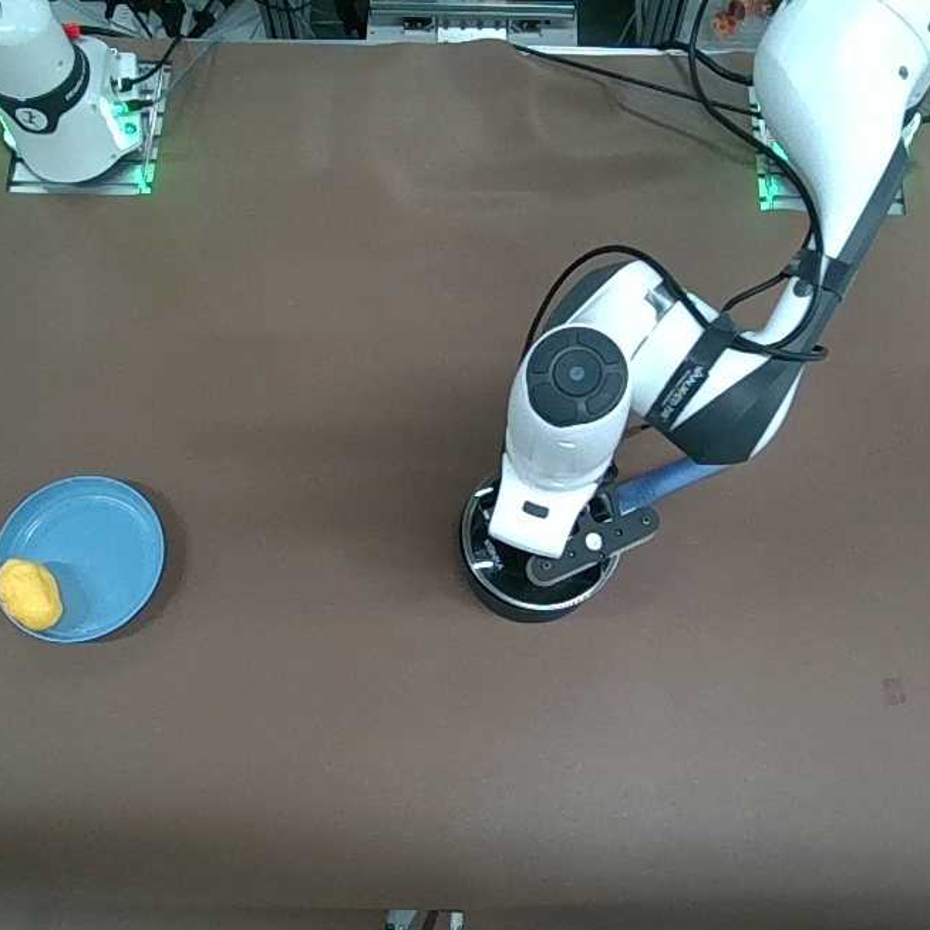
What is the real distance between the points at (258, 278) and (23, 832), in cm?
71.6
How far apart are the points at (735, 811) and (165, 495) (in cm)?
74.4
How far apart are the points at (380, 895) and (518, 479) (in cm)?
50.0
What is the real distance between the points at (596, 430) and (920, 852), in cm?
68.3
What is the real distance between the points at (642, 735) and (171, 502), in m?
0.612
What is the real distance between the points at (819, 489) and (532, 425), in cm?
62.0
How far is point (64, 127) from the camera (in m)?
1.181
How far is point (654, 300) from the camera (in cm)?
66.7
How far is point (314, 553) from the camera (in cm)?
109.5
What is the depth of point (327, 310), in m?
1.198
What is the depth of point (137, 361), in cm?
117.4
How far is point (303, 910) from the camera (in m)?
0.965
